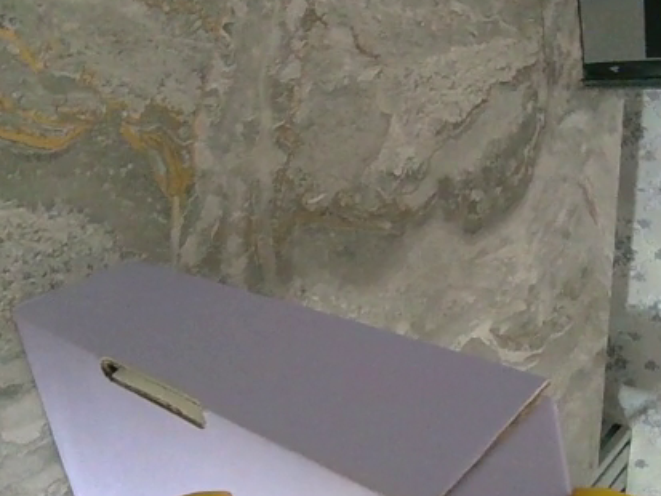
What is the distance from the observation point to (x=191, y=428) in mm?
128

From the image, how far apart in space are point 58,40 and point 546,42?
286 mm

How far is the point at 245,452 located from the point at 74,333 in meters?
0.070

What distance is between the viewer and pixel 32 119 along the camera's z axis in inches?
7.05

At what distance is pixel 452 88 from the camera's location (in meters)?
0.312

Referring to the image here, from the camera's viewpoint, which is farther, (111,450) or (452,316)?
(452,316)

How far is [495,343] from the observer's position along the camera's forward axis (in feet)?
1.250

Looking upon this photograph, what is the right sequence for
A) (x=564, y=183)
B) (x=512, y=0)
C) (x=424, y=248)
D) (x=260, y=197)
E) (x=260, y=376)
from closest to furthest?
(x=260, y=376) < (x=260, y=197) < (x=424, y=248) < (x=512, y=0) < (x=564, y=183)

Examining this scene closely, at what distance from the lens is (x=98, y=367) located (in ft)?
0.497

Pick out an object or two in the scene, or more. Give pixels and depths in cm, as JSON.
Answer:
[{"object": "paper box", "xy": [317, 434], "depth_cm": 10.6}]

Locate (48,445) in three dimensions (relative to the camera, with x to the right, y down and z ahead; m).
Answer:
(-0.085, 0.060, 0.193)

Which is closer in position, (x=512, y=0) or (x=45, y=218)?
(x=45, y=218)

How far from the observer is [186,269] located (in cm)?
21.9

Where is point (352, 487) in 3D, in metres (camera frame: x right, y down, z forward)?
(0.003, 0.037, 0.094)

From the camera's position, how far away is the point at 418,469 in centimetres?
9.3

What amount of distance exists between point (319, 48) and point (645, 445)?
572mm

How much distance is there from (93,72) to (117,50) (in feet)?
0.034

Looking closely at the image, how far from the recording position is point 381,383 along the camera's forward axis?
0.383ft
